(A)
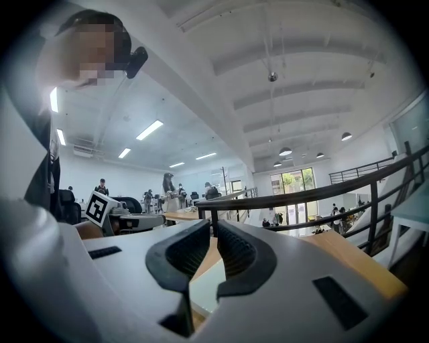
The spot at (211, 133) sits 4.6 metres from the camera.
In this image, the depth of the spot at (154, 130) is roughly 3.8 metres.
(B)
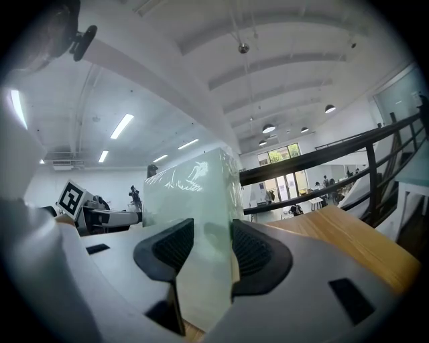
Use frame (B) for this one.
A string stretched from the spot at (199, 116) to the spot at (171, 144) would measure 4.9 metres.
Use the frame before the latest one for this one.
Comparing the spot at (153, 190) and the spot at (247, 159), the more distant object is the spot at (153, 190).
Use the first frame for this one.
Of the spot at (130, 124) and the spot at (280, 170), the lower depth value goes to the spot at (130, 124).
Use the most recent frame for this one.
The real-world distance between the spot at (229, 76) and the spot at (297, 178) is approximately 8.2 metres.
